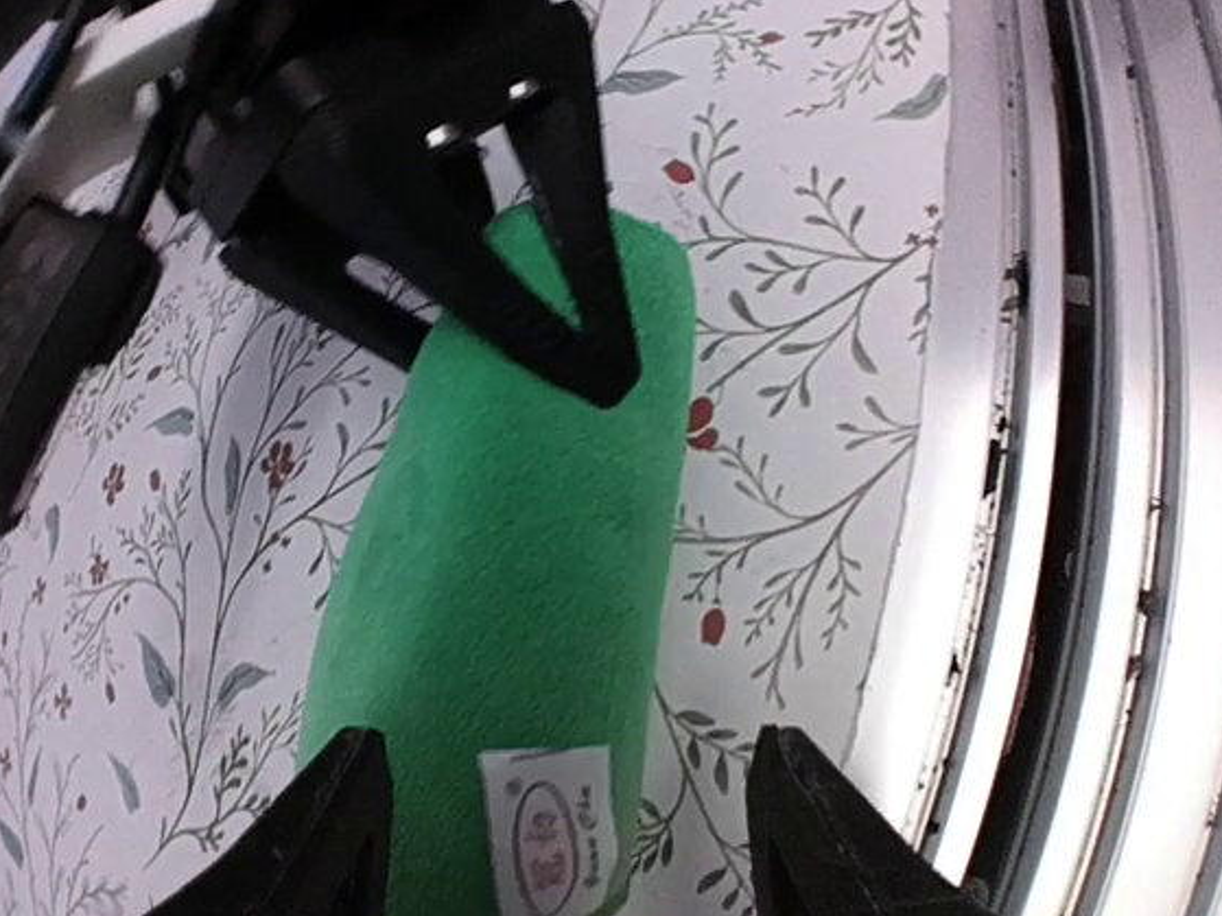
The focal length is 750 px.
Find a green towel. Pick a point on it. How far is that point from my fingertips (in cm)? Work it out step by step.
Where the fingertips would meet: at (568, 764), depth ≈ 9.4 cm
Green towel: at (492, 617), depth ≈ 11.8 cm
Ahead = object depth − fingertip depth = 11.8 − 9.4 = 2.4 cm
Right of the fingertips ≈ -1.2 cm
Down from the fingertips ≈ -1.4 cm
Straight-line distance = √(ahead² + right² + down²) = √(2.4² + (-1.2)² + (-1.4)²) = 3.0 cm
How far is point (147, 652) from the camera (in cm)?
22.3
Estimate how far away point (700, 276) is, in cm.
19.7
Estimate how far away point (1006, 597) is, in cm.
15.2
